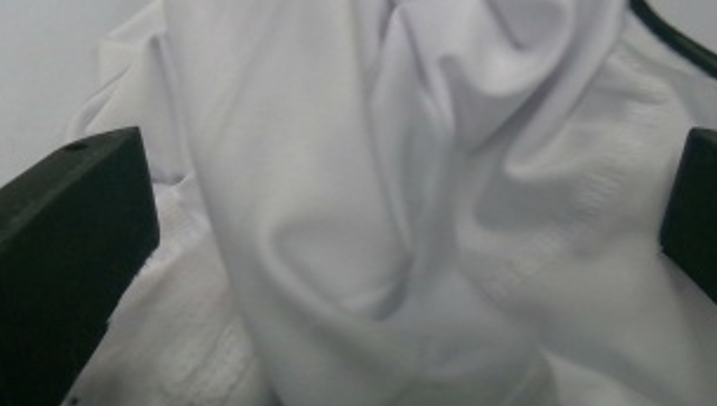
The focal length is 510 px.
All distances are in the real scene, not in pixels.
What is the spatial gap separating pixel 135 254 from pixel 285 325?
0.03 metres

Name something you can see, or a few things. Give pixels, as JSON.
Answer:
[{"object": "bunched folds", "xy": [407, 205]}]

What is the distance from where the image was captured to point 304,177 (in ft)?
0.24

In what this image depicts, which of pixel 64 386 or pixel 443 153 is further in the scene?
pixel 443 153

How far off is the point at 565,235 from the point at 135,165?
0.08 meters

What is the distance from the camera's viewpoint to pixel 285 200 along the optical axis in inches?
2.83

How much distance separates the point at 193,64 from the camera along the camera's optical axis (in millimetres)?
96

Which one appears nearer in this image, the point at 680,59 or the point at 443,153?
the point at 443,153

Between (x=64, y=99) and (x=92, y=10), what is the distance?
32 mm

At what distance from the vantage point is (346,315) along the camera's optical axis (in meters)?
0.07

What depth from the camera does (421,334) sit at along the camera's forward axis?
71 millimetres

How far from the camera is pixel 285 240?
0.07 meters

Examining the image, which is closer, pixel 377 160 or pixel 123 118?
pixel 377 160

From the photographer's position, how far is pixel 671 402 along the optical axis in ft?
0.29

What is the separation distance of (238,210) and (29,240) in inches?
1.02

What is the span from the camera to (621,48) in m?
0.10

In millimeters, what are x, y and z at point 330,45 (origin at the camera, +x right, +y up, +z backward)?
(-4, 25, -82)

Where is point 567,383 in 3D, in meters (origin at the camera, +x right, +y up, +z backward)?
(0.039, -0.034, -0.094)
